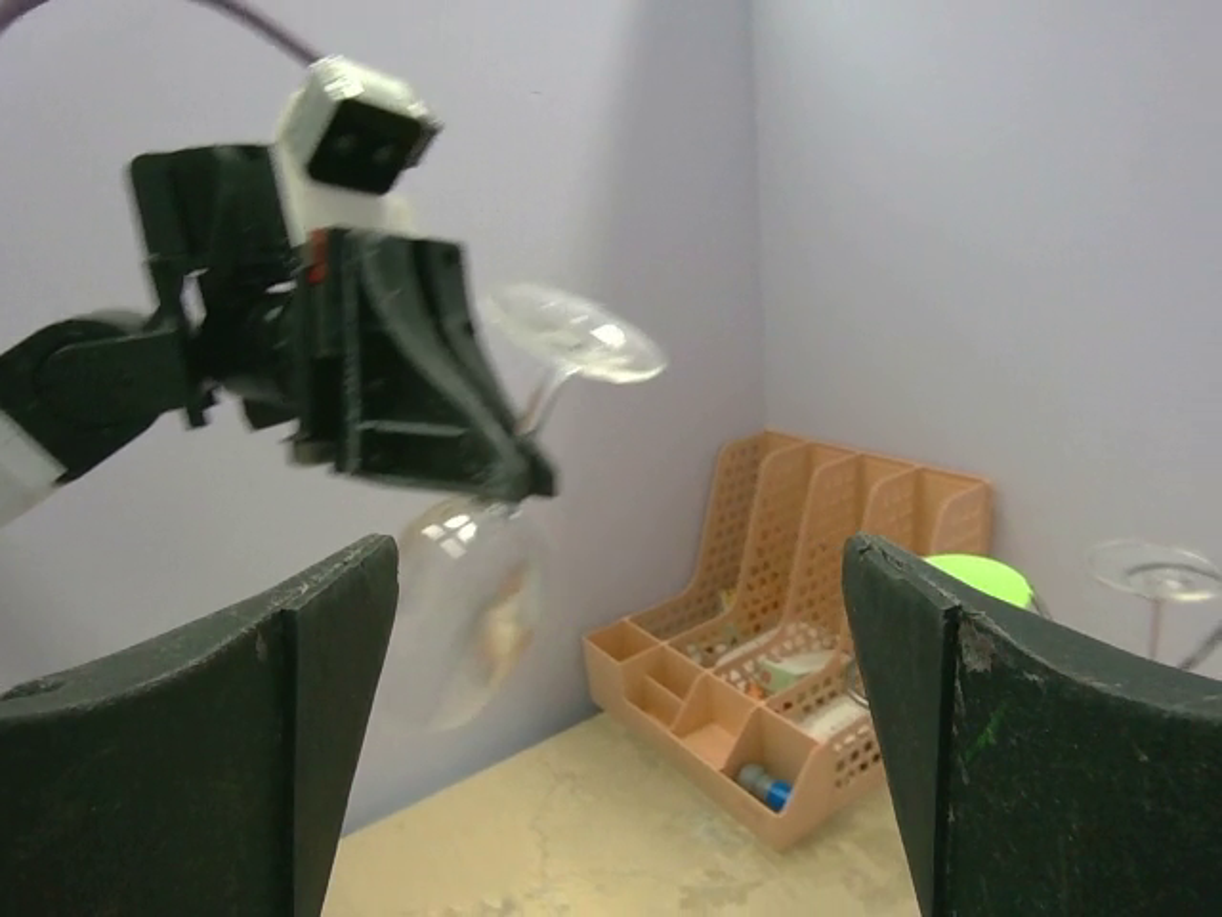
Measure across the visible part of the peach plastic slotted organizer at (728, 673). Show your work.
Real size ≈ 41.2 cm
Edge pixels: (687, 773), (912, 464)
Size in pixels = √((912 - 687)² + (773 - 464)²) = 382 px
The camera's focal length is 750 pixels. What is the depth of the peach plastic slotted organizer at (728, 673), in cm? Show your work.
Depth = focal length · real size / size in pixels = 750 · 41.2 / 382 = 80.9 cm
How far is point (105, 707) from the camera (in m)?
0.067
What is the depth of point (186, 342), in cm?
34.0
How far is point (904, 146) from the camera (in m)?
0.762
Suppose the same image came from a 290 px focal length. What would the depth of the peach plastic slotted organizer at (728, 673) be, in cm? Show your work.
Depth = focal length · real size / size in pixels = 290 · 41.2 / 382 = 31.3 cm
